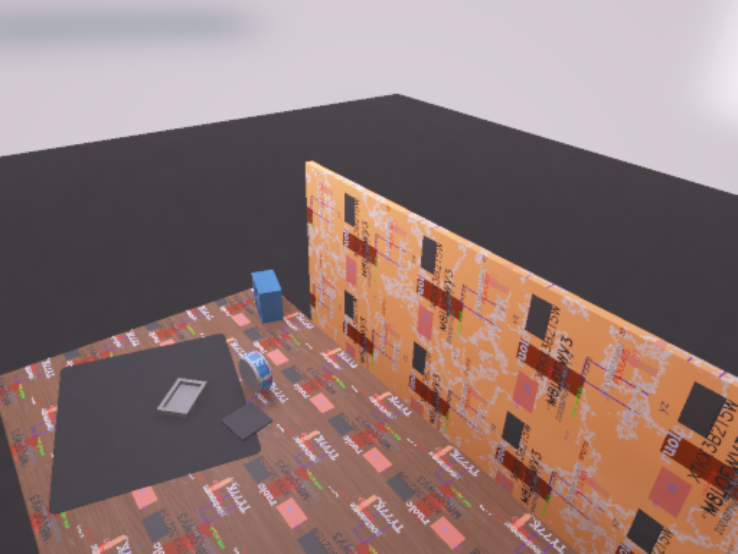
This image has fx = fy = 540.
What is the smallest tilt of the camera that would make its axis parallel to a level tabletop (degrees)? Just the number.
31

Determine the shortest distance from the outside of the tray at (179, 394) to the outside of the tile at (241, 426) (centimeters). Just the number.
6.8

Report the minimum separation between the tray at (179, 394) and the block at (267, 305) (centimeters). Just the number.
24.3

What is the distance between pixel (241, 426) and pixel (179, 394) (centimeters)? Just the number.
16.9

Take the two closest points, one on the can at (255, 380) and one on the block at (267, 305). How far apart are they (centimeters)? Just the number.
18.9

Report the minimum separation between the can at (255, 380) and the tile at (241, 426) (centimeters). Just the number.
2.2

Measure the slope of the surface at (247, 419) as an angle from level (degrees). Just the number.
0

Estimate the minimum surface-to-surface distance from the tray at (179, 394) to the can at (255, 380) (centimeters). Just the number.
7.1

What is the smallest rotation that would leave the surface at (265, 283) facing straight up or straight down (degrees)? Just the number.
1

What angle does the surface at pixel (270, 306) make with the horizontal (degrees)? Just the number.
90

